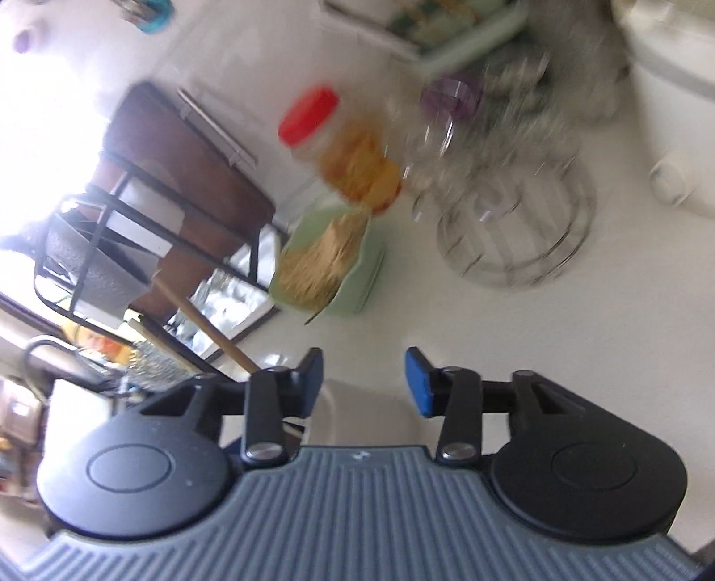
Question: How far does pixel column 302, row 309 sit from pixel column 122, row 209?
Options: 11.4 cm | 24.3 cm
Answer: 24.3 cm

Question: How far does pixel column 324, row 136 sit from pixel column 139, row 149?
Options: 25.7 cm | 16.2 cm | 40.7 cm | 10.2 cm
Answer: 25.7 cm

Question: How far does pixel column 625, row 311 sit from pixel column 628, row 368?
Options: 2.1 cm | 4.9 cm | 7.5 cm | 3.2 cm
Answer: 4.9 cm

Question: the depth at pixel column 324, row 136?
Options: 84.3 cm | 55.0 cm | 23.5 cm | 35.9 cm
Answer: 35.9 cm

